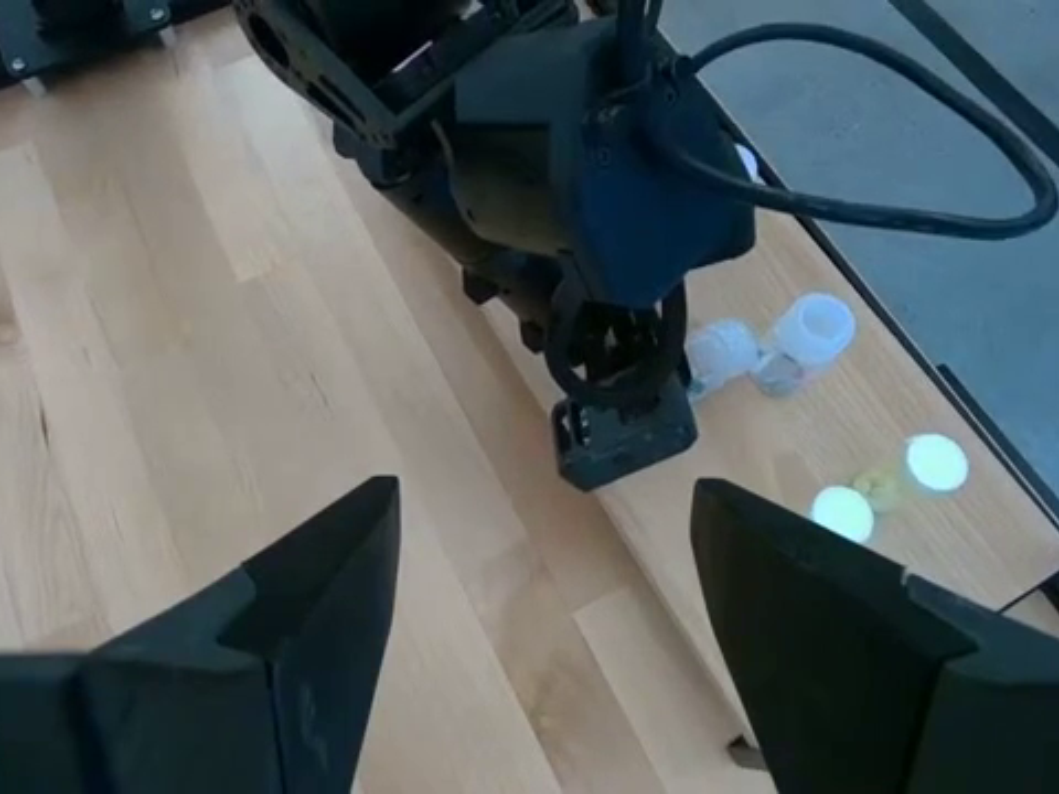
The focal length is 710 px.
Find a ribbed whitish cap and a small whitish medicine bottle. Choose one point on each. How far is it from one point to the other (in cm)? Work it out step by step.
Ribbed whitish cap: pixel (934, 459), depth ≈ 32.2 cm
Small whitish medicine bottle: pixel (813, 331), depth ≈ 34.3 cm
Difference in the image plane ≈ 7.6 cm
Depth difference = 34.3 - 32.2 = 2.1 cm
Distance = √(difference in the image plane² + depth difference²) = √(7.6² + 2.1²) = 7.9 cm
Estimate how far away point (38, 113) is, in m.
0.54
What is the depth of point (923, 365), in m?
0.40
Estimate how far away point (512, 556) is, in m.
0.41
